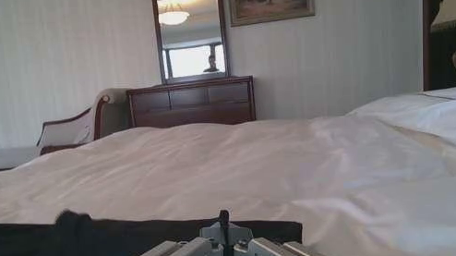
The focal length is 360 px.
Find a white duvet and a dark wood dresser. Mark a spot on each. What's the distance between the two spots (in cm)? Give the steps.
White duvet: pixel (386, 194), depth ≈ 49.6 cm
Dark wood dresser: pixel (217, 101), depth ≈ 322.8 cm
Difference across the image ≈ 52.5 cm
Depth difference = 322.8 - 49.6 = 273.2 cm
Straight-line distance = √(difference across the image² + depth difference²) = √(52.5² + 273.2²) = 278.2 cm
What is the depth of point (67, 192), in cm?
69.7
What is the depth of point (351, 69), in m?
3.445
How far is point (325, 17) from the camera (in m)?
3.405
